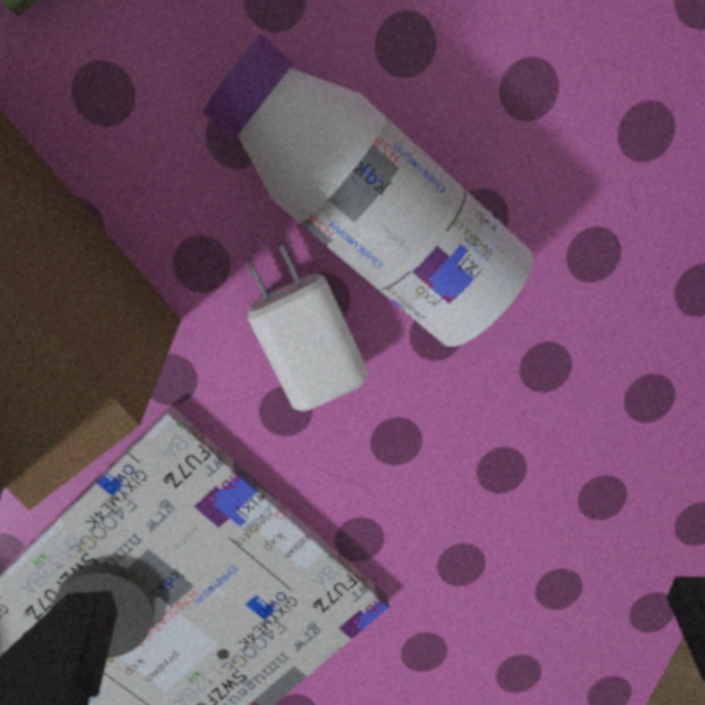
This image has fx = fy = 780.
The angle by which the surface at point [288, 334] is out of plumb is 90 degrees.
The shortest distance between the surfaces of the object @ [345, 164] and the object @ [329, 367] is 1.1 centimetres.
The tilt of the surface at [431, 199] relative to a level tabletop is 32 degrees.
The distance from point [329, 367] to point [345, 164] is 7.5 centimetres.
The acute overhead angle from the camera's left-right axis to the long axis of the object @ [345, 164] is 41 degrees.
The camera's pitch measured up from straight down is 18 degrees.
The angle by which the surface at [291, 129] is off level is 22 degrees.
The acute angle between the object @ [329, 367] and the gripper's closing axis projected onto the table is 67 degrees.
